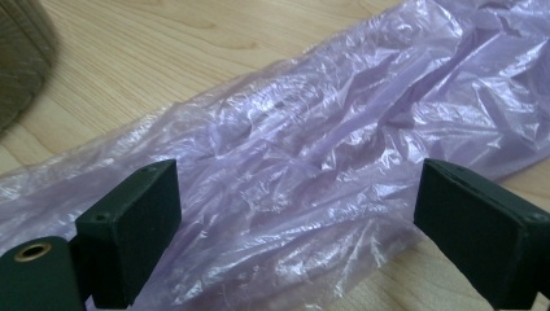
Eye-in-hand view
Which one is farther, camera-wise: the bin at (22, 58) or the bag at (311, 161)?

the bin

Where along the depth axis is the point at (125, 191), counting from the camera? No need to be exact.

70 millimeters

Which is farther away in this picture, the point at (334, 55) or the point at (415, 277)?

the point at (334, 55)

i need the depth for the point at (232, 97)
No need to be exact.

140 millimeters

